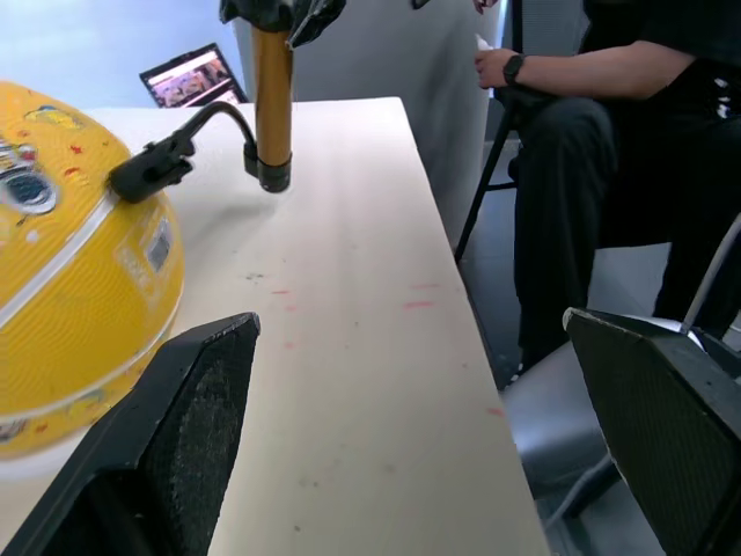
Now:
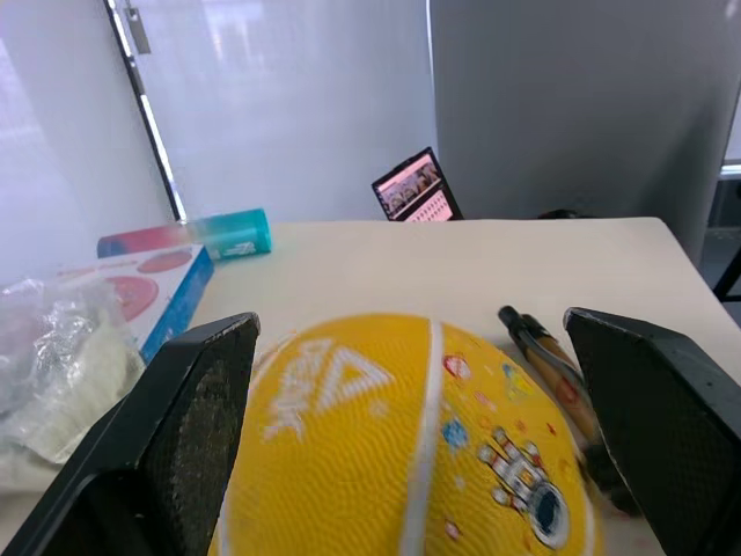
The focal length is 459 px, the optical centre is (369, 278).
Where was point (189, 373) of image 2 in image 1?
on the gripper
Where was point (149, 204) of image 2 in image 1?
out of view
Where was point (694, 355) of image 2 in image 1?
on the gripper
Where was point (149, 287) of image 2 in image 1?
out of view
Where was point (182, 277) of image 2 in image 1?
out of view
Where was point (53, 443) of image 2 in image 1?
out of view
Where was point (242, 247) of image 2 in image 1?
out of view
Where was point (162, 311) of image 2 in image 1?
out of view
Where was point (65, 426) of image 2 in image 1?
out of view
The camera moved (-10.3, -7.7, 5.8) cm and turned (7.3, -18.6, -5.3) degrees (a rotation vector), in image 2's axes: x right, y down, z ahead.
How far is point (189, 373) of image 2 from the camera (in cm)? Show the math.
In image 1: it moves with the camera, so can't triangulate
Depth by eye ≈ 6.6 cm
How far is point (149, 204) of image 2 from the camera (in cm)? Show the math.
In image 1: out of view, so can't triangulate
Depth by eye ≈ 88.7 cm
